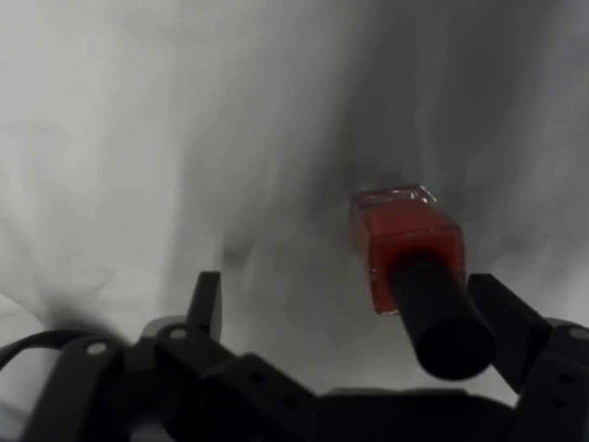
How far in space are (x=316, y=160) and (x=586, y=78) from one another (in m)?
0.091

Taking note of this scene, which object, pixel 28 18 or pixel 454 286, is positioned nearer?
pixel 454 286

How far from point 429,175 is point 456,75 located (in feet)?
0.114

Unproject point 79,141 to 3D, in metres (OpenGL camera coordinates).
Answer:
(-0.081, 0.030, -0.166)

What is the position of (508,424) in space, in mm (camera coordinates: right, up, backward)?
(37, -35, -82)

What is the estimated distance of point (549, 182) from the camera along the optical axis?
171 mm

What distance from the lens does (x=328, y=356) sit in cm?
20.0

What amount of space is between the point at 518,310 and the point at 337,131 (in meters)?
0.080

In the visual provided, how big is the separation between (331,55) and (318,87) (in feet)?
0.037

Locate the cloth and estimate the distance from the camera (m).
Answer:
(45,154), 0.168 m

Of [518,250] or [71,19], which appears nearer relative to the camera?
[71,19]

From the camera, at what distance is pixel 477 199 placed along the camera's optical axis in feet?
0.570

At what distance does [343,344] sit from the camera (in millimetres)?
198

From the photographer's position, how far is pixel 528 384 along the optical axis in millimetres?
93

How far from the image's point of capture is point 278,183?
17.2 centimetres

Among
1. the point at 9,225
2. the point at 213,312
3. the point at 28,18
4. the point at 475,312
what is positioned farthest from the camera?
the point at 9,225

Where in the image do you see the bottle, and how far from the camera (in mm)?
(409, 240), 135 mm

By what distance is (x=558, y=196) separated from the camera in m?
0.173

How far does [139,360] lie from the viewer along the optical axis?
109mm
